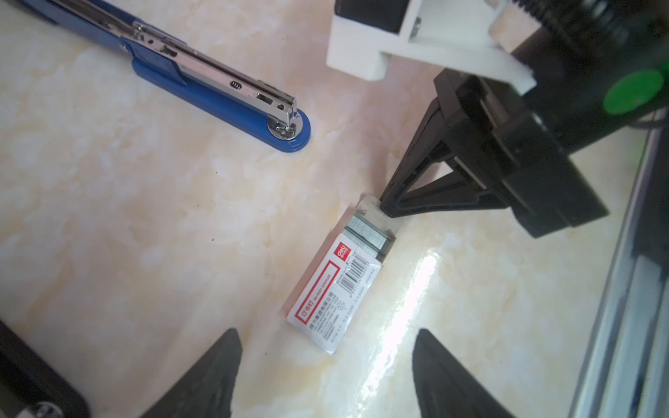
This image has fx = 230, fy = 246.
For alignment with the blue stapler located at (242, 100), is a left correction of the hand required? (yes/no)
yes
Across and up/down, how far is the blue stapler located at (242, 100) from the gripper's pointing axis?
left 61 mm and up 76 mm
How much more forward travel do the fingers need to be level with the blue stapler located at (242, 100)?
133 mm
